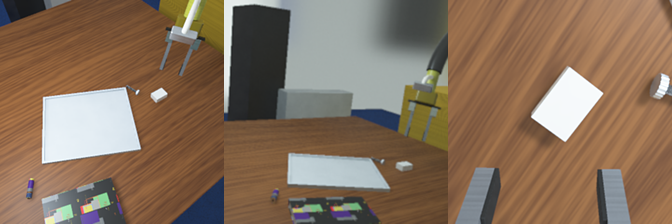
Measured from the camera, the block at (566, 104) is 0.260 m away.
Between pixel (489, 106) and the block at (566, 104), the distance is 0.060 m.
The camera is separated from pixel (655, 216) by 0.300 m.
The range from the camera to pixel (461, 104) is 0.273 m.
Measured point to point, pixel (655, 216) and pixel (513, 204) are 0.120 m apart.
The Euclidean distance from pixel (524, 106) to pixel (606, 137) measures 0.070 m.
